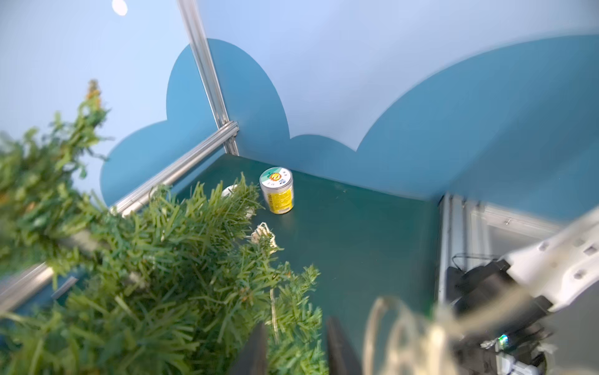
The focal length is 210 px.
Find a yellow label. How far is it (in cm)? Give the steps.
Position in the image: (279, 199)
Endpoints: (268, 204), (292, 199)
Size in pixels = √((292 − 268)² + (204 − 199)²) = 25 px
Real size ≈ 6.2 cm
Distance = focal length × real size / size in pixels = 210 × 6.2 / 25 = 52.1 cm
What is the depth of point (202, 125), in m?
0.667
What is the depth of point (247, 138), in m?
0.730
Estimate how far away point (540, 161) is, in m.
0.420
